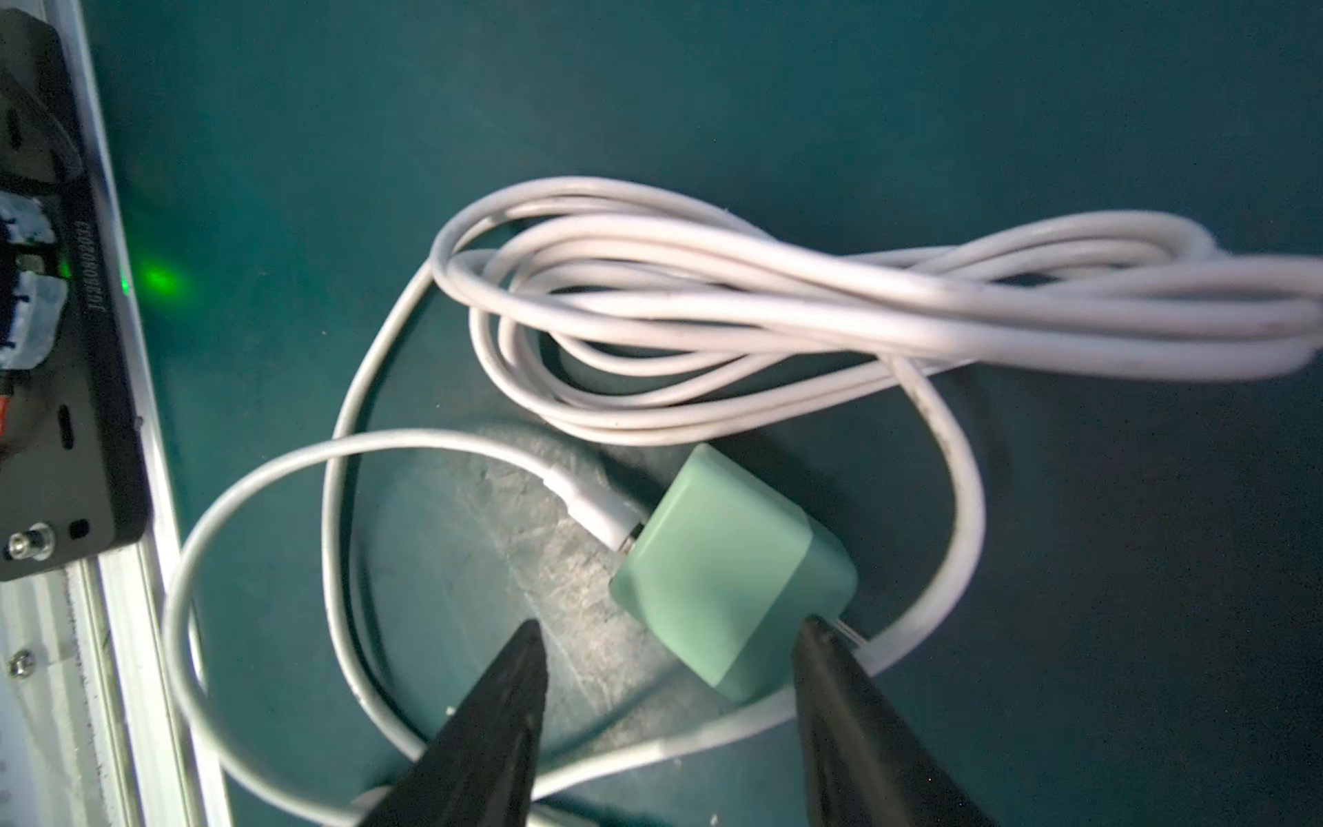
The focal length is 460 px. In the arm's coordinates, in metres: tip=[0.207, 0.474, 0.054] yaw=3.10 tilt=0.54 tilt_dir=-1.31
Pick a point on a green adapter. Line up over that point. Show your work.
Green adapter: at (723, 571)
Going straight down, the gripper lands at: (693, 630)
Error right in the image ≈ 0.006 m
Error up in the image ≈ 0.012 m
Image right, in the arm's axes = (cos(yaw), sin(yaw)) = (cos(3.10), sin(3.10)) = (-0.999, 0.042)
Image up, in the arm's axes = (-sin(yaw), cos(yaw)) = (-0.042, -0.999)
Move = error right × image right + error up × image up = 0.006 × (-0.999, 0.042) + 0.012 × (-0.042, -0.999) = (-0.006, -0.012) m
Target = tip + move = (0.207, 0.474) + (-0.006, -0.012) = (0.201, 0.462) m
Length of the move = √((-0.006)² + (-0.012)²) = 0.013 m
Lined up already (within 0.02 m)? 0.013 < 0.02, so yes
